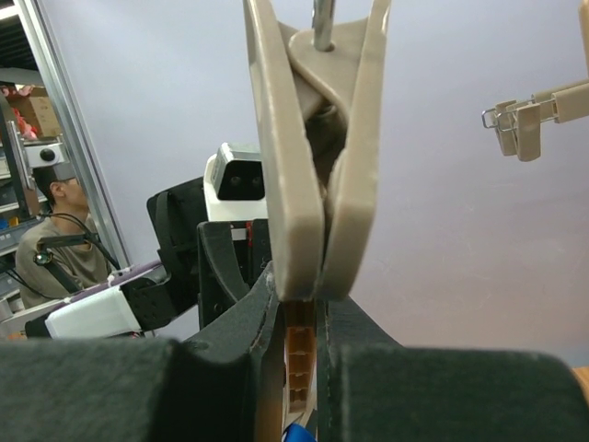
Which of the two, the spot at (29, 75) or the spot at (451, 308), is further from the camera? Answer in a sentence.
The farther one is the spot at (29, 75).
Tell me if the spot at (543, 316) is farther away than the spot at (527, 134).
yes
i need the depth for the spot at (479, 262)
Tell me briefly.
Around 689 mm.
Please determine how far apart the spot at (439, 326) and the spot at (151, 176) are. Tell me briefly.
~610 mm
How far is the spot at (151, 176) from where the picture was taken? Tell me briefly.
756 mm or so.
Where along the depth axis is the spot at (439, 326), counting from the camera? Tell me briefly.
Somewhere near 731 mm.
